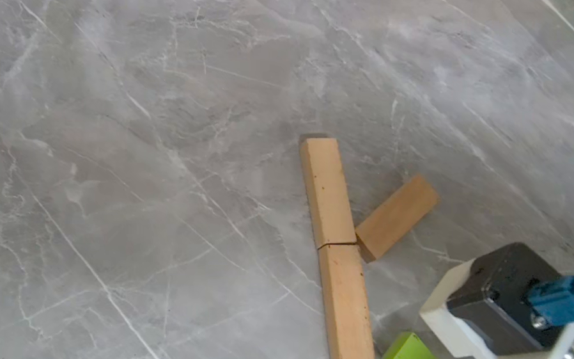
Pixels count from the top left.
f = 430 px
Is the spot at 122,100 nearer the camera than the spot at 460,124, or is it the reverse?
[A] the spot at 460,124
[B] the spot at 122,100
B
The spot at 153,113 is how far from the camera?
[A] 16.2cm
[B] 111.0cm
[C] 30.8cm
[D] 58.5cm
C
From this vantage point, how far off is the spot at 513,205?
[A] 168.5cm
[B] 81.4cm
[C] 348.8cm
[D] 39.3cm
D
